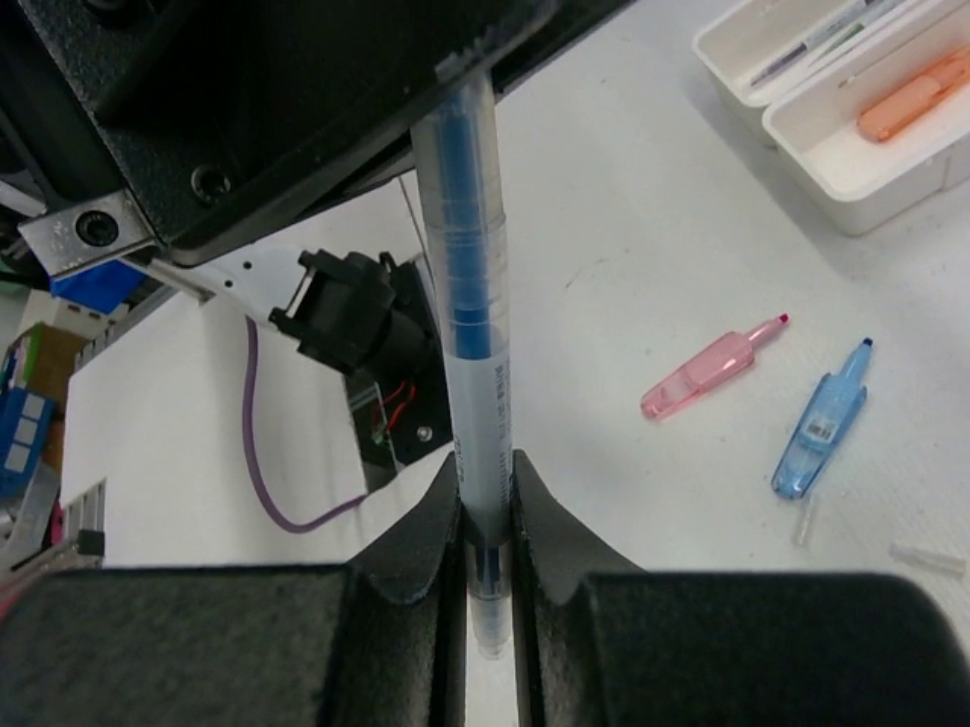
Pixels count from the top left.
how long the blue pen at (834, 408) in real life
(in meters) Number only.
0.113
